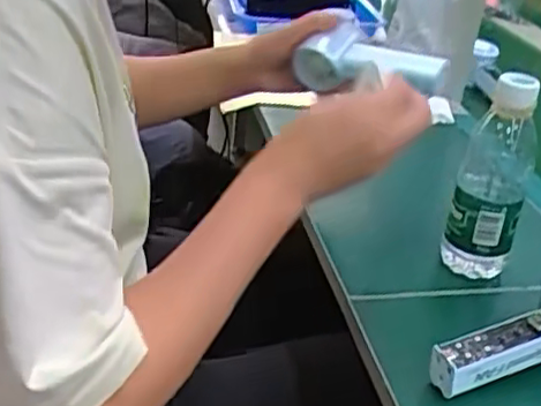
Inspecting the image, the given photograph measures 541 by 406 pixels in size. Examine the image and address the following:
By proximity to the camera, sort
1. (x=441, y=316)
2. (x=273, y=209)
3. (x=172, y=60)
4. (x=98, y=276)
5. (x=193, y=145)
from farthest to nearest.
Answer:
(x=193, y=145)
(x=172, y=60)
(x=441, y=316)
(x=273, y=209)
(x=98, y=276)

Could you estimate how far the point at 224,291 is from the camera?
0.533m

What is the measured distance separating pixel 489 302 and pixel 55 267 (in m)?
0.392

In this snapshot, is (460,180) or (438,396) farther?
(460,180)

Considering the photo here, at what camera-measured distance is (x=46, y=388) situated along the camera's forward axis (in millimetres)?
428

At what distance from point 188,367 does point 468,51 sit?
738 millimetres

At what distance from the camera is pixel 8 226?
1.320 ft

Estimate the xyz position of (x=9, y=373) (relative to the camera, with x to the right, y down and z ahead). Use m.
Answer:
(-0.140, 0.092, 0.404)

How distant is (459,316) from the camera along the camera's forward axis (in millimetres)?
651

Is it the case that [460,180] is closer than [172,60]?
Yes

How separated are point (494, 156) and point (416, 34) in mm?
460

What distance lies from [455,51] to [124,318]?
740 millimetres

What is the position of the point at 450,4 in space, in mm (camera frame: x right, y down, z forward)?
(272, -301, 1127)

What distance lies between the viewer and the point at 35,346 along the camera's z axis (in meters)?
0.425

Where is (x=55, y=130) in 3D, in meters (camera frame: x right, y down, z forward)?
(-0.121, -0.041, 0.422)

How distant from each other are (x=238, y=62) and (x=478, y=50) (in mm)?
498

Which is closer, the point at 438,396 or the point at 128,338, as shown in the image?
the point at 128,338

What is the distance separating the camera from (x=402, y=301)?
637 mm

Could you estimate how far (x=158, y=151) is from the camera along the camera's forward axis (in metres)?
1.491

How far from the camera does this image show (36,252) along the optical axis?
0.423 metres

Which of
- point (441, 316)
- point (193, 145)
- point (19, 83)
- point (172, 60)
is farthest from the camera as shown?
point (193, 145)

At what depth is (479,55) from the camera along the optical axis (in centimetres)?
120.1

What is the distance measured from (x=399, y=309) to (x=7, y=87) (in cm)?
38.1
